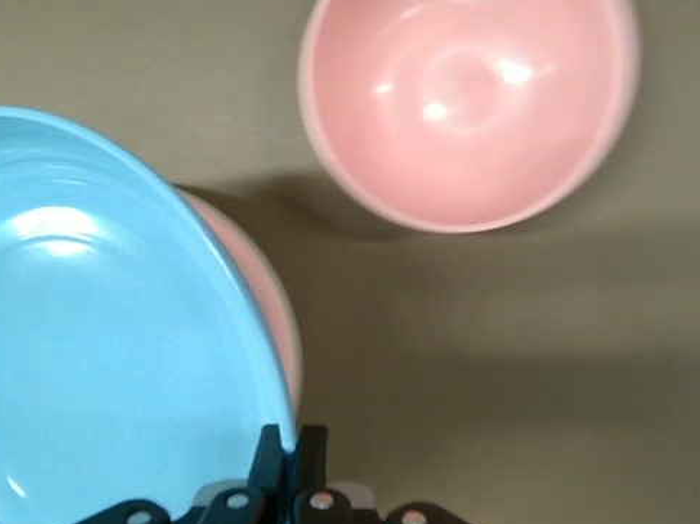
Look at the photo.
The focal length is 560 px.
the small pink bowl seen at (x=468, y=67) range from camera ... 27.2 cm
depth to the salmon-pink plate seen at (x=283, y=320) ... 28.8 cm
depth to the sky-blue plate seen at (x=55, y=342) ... 18.5 cm
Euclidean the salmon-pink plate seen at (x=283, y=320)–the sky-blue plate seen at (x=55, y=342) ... 12.2 cm
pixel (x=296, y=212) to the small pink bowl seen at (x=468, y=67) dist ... 11.5 cm
